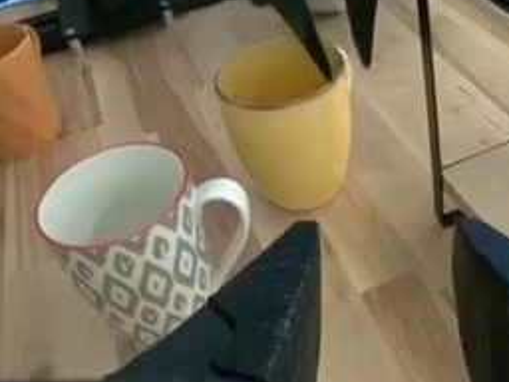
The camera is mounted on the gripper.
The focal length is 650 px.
- the yellow-lined mug at pixel (287, 108) width (inches): 3.2
- real length of the yellow-lined mug at pixel (287, 108) (inches): 4.7
